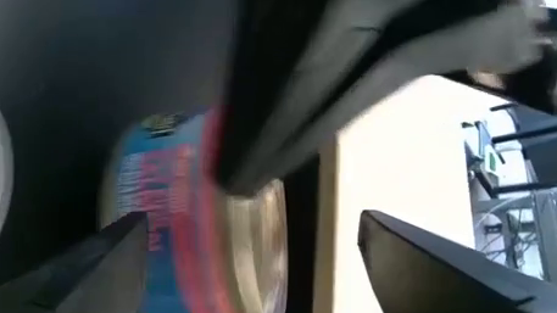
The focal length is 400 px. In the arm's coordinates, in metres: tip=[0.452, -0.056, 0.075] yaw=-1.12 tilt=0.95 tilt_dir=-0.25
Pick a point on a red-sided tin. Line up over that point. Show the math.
Red-sided tin: pixel (195, 232)
Spot straight below the gripper: (248, 229)
Error right in the image ~ -0.010 m
Error up in the image ~ -0.001 m
Image right, in the arm's axes = (cos(yaw), sin(yaw)) = (cos(-1.12), sin(-1.12)) = (0.436, -0.900)
Image up, in the arm's axes = (-sin(yaw), cos(yaw)) = (0.900, 0.436)
Move = error right * image right + error up * image up = -0.010 * (0.436, -0.900) + (-0.001) * (0.900, 0.436) = (-0.005, 0.009) m
Target = tip + move = (0.452, -0.056) + (-0.005, 0.009) = (0.447, -0.047) m
Distance to move = sqrt((-0.005)**2 + 0.009**2) = 0.010 m
Lined up already (within 0.02 m)? 0.010 < 0.02, so yes
